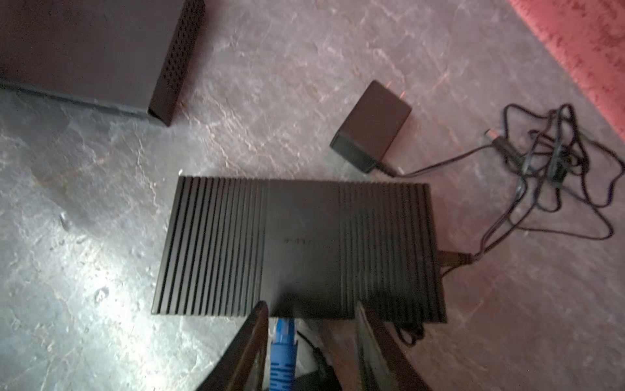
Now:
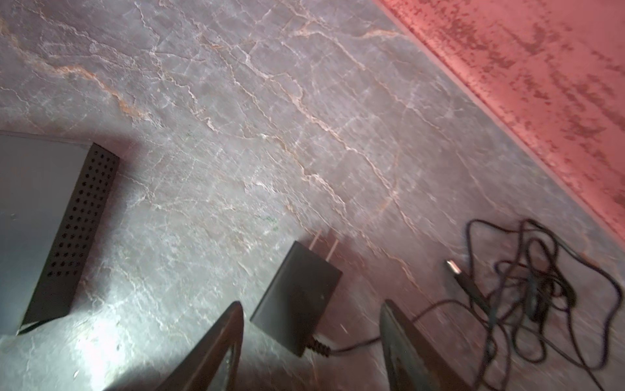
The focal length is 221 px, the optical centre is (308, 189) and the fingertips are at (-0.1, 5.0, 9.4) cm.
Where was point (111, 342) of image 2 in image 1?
[208, 152]
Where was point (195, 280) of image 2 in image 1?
[277, 116]
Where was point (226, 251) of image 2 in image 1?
[302, 98]
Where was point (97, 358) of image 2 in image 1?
[197, 163]
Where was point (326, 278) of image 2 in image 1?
[399, 110]
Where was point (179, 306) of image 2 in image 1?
[264, 134]
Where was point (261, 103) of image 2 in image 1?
out of view
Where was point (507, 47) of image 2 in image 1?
out of view
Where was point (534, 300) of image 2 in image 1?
[555, 166]
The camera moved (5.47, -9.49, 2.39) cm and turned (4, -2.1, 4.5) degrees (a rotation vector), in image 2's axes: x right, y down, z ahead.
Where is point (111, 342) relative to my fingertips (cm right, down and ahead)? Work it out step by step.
Same point in image 1: (208, 152)
Lens distortion: small
Without the rotation = (208, 152) rotated by (-4, 2.1, -4.5) degrees = (216, 176)
Parallax in y = 176 - 342 = -166 px
Pixels from centre = 176 - 189 = -13 px
Depth = (focal length · move down - pixels from centre · move ahead) / parallax = (221 · (-9.49) - (-13) · 2.39) / (-166) = (-2097.29 - (-31.07)) / (-166) = -2066.22 / (-166) = 12.4 cm
Right of the camera ≈ -11.1 cm
Down from the camera ≈ 8.1 cm
From the fingertips = (right, down, depth) - fingertips = (-11.1, 8.1, 12.4) - (-0.1, 5.0, 9.4) = (-11.0, 3.1, 3.0) cm
If I closed now, would that point be between the fingertips? no
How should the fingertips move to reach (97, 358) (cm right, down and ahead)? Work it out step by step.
Same point in image 1: (197, 163)
Lens distortion: small
Without the rotation = (197, 163) rotated by (-4, 2.1, -4.5) degrees = (206, 187)
Parallax in y = 187 - 358 = -171 px
Pixels from centre = 187 - 189 = -2 px
Depth = (focal length · move down - pixels from centre · move ahead) / parallax = (221 · (-9.49) - (-2) · 2.39) / (-171) = (-2097.29 - (-4.78)) / (-171) = -2092.51 / (-171) = 12.2 cm
Right of the camera ≈ -11.7 cm
Down from the camera ≈ 8.8 cm
From the fingertips = (right, down, depth) - fingertips = (-11.7, 8.8, 12.2) - (-0.1, 5.0, 9.4) = (-11.6, 3.8, 2.8) cm
If I closed now, would that point be between the fingertips? no
